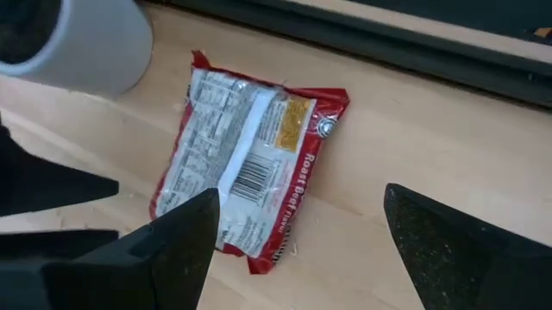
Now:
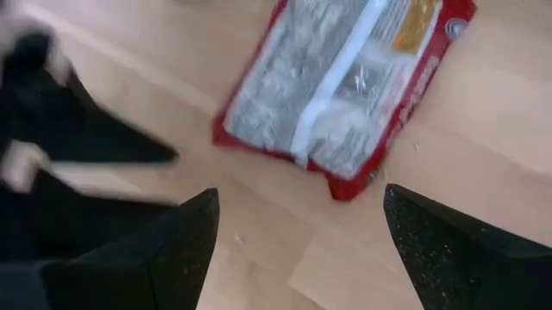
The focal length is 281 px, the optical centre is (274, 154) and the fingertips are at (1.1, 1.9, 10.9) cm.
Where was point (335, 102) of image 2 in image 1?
[232, 197]
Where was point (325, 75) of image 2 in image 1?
[224, 174]
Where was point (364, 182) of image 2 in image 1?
[272, 260]
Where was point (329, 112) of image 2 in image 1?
[229, 205]
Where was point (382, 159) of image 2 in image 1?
[282, 241]
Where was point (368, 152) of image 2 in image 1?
[266, 238]
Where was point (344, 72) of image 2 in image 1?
[238, 171]
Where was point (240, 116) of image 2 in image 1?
[165, 205]
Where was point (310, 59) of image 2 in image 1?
[212, 160]
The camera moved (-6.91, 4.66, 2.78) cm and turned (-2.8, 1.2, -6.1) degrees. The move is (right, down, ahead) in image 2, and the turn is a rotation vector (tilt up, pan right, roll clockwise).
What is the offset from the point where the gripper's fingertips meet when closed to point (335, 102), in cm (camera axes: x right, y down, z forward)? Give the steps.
Match in image 1: (232, 197)
Lens distortion: small
Corrected for the turn = (232, 197) rotated by (2.8, -1.2, 6.1) degrees = (223, 178)
Disparity in x = 223 - 335 = -112 px
Pixels from centre = 223 - 274 = -51 px
Depth = (focal length × move right - pixels from centre × move ahead) / disparity = (281 × (-6.91) - (-51) × 2.78) / (-112) = (-1941.71 - (-141.78)) / (-112) = -1799.93 / (-112) = 16.1 cm
Right of the camera = (x - centre x) × depth / focal length = (335 - 274) × 16.1 / 281 = 3.5 cm
Down from the camera = (y - centre y) × depth / focal length = (102 - 154) × 16.1 / 281 = -3.0 cm
Offset = (right, down, depth) - fingertips = (3.5, -3.0, 16.1) - (1.1, 1.9, 10.9) = (2.4, -4.9, 5.2) cm
Between the fingers? no
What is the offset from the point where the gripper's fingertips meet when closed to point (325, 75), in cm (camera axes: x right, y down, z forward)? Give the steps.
Match in image 1: (224, 174)
Lens distortion: small
Corrected for the turn = (224, 174) rotated by (2.8, -1.2, 6.1) degrees = (217, 155)
Disparity in x = 217 - 325 = -108 px
Pixels from centre = 217 - 274 = -57 px
Depth = (focal length × move right - pixels from centre × move ahead) / disparity = (281 × (-6.91) - (-57) × 2.78) / (-108) = (-1941.71 - (-158.46)) / (-108) = -1783.25 / (-108) = 16.5 cm
Right of the camera = (x - centre x) × depth / focal length = (325 - 274) × 16.5 / 281 = 3.0 cm
Down from the camera = (y - centre y) × depth / focal length = (75 - 154) × 16.5 / 281 = -4.6 cm
Offset = (right, down, depth) - fingertips = (3.0, -4.6, 16.5) - (1.1, 1.9, 10.9) = (1.9, -6.5, 5.6) cm
Between the fingers? no
